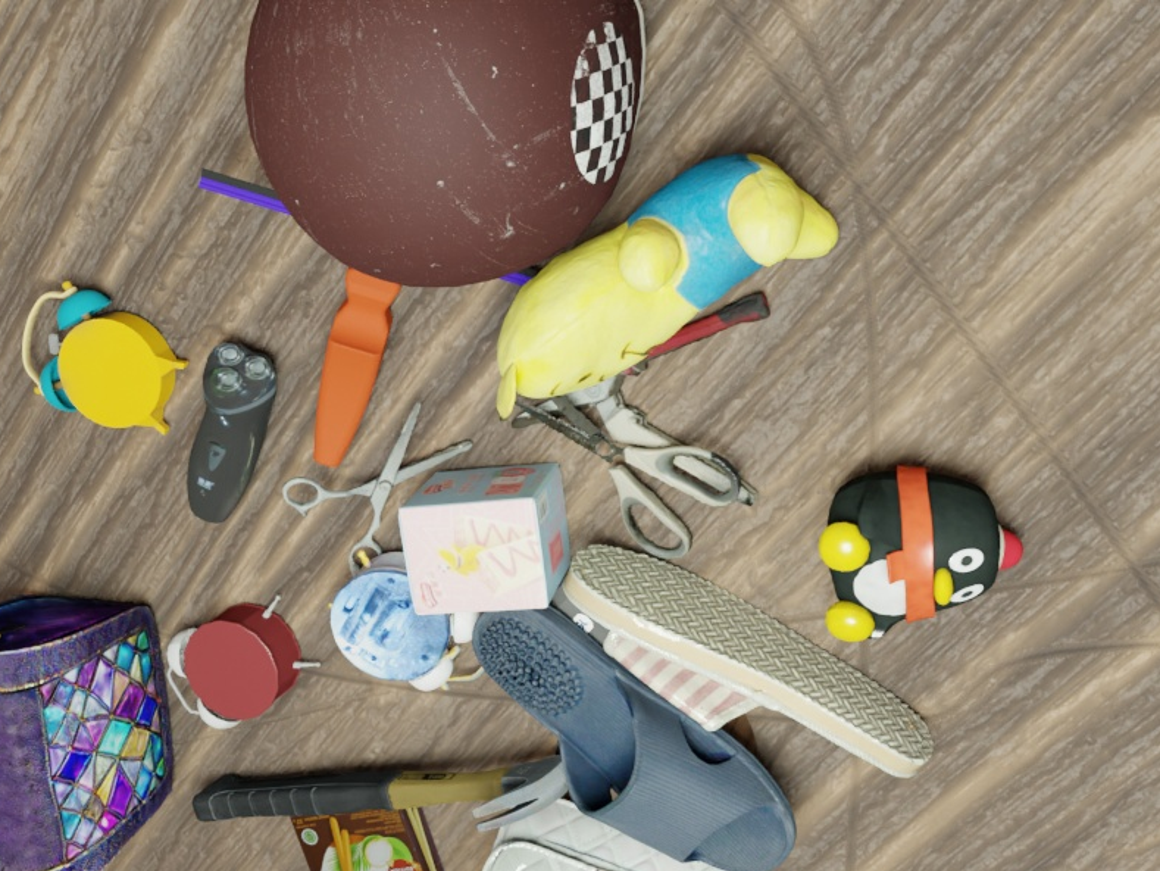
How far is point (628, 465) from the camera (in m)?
0.897
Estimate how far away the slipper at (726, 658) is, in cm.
88.9
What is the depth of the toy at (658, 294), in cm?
80.7
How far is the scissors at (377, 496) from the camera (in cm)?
98.6
